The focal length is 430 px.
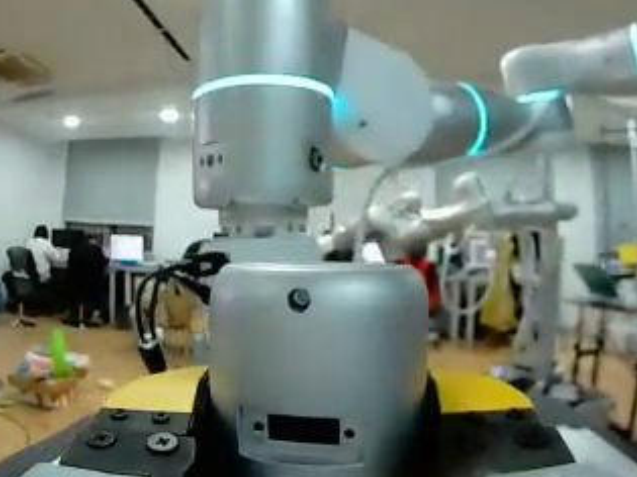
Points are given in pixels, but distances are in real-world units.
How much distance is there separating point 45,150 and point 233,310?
236.92 inches

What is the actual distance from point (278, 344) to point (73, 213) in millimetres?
5709

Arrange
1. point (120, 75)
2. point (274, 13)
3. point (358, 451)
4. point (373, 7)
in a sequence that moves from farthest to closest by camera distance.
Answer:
point (120, 75)
point (373, 7)
point (274, 13)
point (358, 451)

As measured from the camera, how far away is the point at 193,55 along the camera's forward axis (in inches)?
129.19

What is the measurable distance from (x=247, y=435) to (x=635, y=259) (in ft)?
16.225

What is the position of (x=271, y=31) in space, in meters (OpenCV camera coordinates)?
(-0.030, -0.130, 0.248)

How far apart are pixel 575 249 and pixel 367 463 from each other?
5531mm

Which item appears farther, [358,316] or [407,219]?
[407,219]

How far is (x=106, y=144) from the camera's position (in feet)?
16.091

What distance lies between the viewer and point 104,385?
260.1cm

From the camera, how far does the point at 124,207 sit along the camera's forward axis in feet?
15.848

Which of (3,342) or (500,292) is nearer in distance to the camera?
(3,342)

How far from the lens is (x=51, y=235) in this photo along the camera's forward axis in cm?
469.6

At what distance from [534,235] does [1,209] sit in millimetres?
5384

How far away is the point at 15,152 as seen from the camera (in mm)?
4296

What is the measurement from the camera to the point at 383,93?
1.056ft

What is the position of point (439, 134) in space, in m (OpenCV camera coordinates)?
(0.136, -0.115, 0.457)

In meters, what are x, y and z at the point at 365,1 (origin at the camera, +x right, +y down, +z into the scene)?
(0.310, -1.571, 2.526)

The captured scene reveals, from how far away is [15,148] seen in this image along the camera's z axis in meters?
4.293

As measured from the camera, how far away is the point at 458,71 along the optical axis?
3.543 metres

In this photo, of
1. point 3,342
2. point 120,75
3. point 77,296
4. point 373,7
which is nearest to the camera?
point 373,7

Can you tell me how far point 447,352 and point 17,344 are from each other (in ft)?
13.020

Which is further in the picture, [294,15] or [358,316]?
[294,15]
